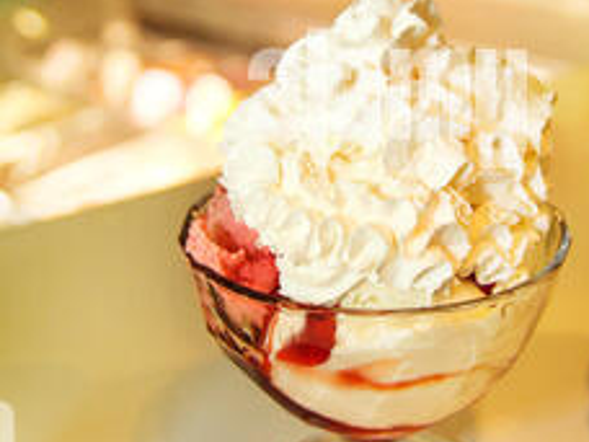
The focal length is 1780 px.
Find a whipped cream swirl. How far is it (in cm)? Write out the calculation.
Location: (393, 161)
Endpoints: (223, 153), (543, 166)
Size in pixels = √((543 - 223)² + (166 - 153)²) = 320 px
Real size ≈ 9.8 cm
Distance = focal length × real size / size in pixels = 1780 × 9.8 / 320 = 54.5 cm
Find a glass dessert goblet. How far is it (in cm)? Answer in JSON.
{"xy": [378, 407], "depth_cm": 53.6}
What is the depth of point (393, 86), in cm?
54.7
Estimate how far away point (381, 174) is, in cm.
53.6
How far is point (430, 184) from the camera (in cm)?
53.3
